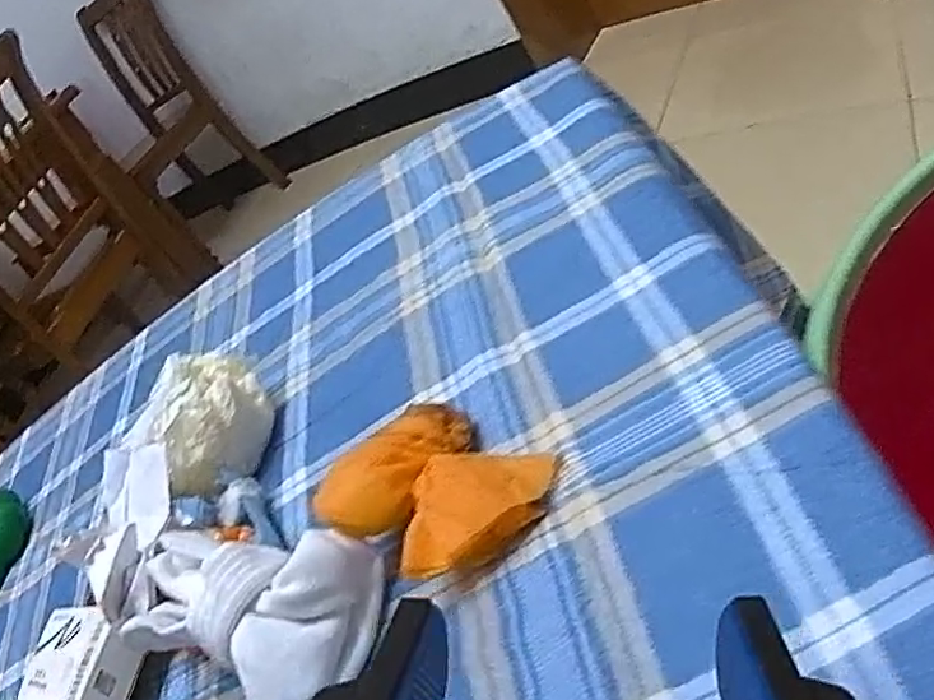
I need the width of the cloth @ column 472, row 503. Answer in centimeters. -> 3.7
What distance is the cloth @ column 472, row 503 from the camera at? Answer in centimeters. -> 21.8
